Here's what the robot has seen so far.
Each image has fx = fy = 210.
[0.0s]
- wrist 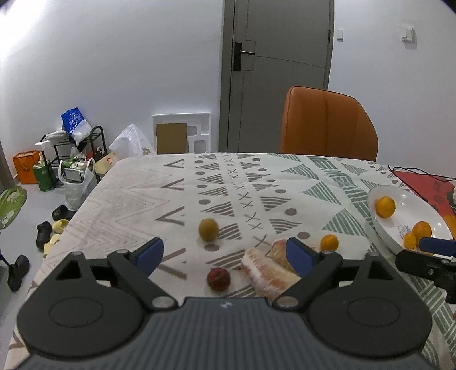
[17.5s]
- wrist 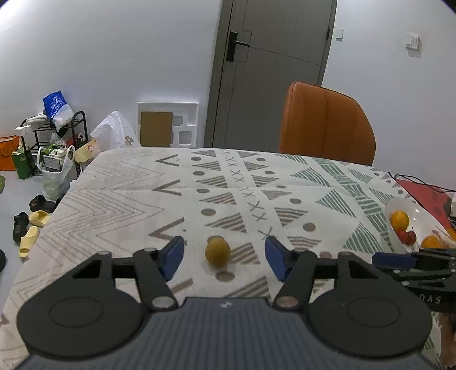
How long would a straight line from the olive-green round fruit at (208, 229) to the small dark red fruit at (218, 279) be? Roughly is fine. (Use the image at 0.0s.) about 7 cm
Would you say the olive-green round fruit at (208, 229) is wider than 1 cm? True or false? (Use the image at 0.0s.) true
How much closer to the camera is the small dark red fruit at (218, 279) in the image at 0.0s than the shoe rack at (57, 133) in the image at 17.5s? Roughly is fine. 103 cm
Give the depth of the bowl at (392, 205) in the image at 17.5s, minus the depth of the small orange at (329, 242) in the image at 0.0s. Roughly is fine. 4 cm
